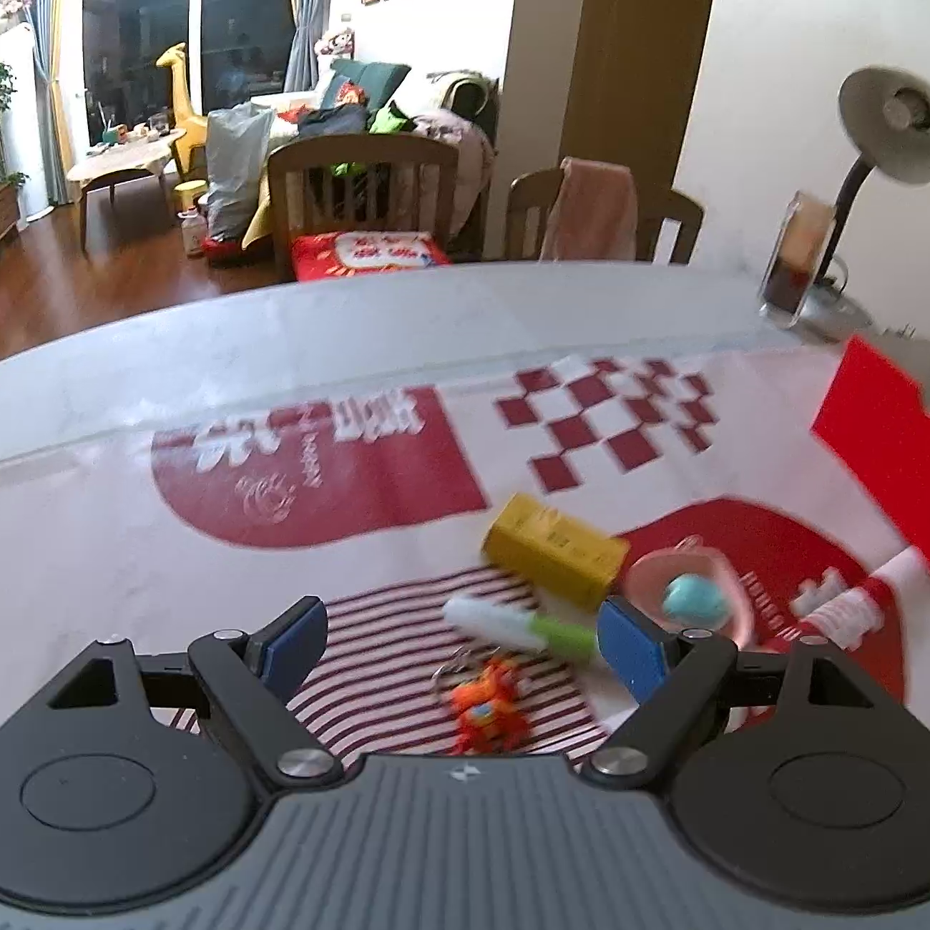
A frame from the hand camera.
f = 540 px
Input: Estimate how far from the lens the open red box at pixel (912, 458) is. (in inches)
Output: 13in from the camera.
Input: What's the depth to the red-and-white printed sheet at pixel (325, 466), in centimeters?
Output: 34cm or so.
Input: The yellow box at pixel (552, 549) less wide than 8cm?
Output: yes
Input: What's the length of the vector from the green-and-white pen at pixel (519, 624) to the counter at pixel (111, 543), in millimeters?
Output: Close to 248mm.
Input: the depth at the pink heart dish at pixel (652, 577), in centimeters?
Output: About 28cm from the camera.
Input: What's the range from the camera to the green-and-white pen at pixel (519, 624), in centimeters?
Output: It's 25cm away.
